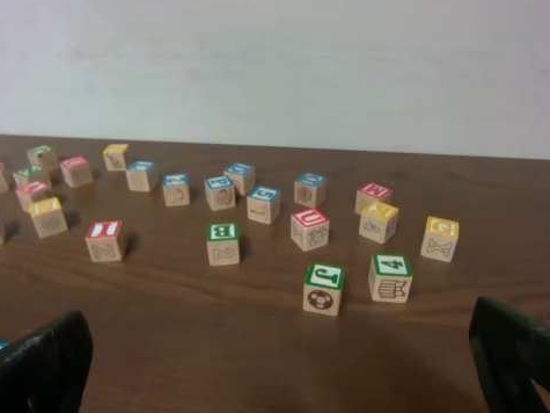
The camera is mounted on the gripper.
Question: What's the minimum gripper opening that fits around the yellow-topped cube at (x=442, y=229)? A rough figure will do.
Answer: roughly 3 centimetres

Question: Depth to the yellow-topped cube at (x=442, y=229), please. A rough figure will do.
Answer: roughly 37 centimetres

